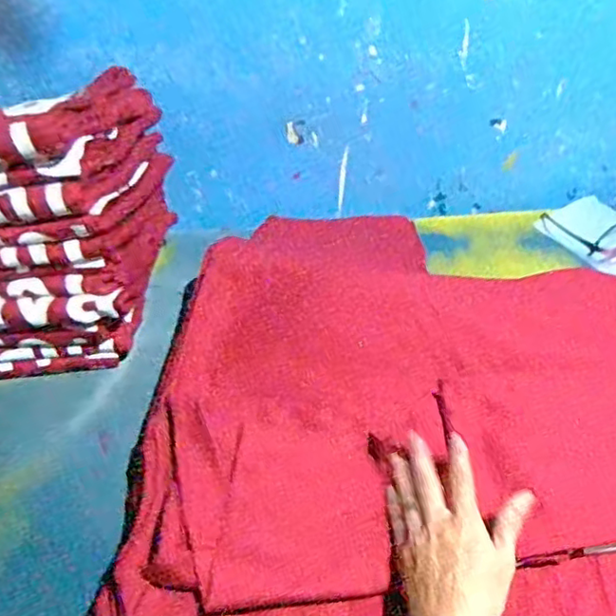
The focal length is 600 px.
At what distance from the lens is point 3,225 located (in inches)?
26.28

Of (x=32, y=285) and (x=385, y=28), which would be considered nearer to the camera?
(x=32, y=285)

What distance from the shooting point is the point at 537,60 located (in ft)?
2.675

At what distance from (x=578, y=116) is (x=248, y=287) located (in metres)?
0.520

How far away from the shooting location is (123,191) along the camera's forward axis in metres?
0.746

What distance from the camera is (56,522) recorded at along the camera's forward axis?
634 millimetres

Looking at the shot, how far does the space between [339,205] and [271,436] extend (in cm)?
46.2

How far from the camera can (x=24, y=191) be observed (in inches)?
25.54

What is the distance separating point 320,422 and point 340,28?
50.2 cm

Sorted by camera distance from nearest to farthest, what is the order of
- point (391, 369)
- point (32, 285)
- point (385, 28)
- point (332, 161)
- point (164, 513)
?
point (164, 513) → point (391, 369) → point (32, 285) → point (385, 28) → point (332, 161)

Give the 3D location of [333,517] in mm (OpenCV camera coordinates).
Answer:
(24, 191, 509)

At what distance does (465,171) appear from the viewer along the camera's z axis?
2.986 feet

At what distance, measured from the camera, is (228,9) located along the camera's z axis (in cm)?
81.5

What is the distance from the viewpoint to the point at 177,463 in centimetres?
54.7

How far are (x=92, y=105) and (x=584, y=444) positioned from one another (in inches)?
23.22

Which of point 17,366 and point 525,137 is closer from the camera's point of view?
point 17,366

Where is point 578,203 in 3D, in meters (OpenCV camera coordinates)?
(0.398, -0.144, 0.869)

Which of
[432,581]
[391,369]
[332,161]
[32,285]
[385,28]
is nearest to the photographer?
[432,581]

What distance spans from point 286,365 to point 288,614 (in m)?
0.254

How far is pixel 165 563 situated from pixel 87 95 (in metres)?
0.470

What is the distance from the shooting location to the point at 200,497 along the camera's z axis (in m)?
0.515

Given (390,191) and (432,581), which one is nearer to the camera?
(432,581)

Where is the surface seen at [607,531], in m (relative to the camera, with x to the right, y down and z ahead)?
(0.260, 0.192, 0.457)
